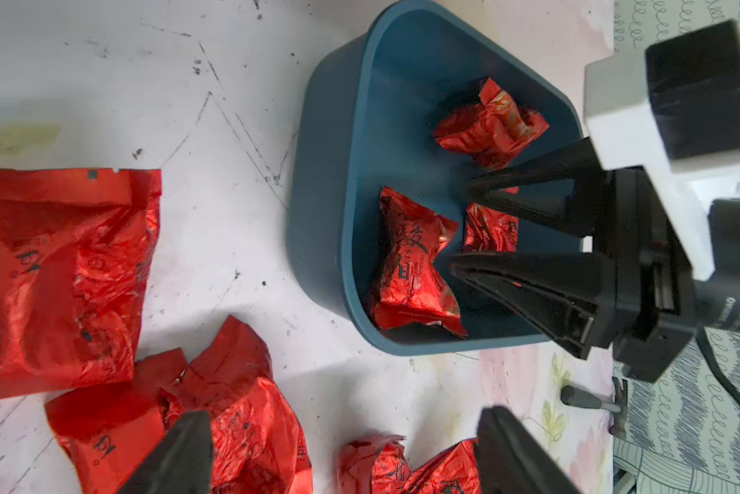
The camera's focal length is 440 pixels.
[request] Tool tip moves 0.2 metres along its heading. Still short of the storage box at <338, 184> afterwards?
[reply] nope
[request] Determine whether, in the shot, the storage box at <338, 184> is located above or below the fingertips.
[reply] above
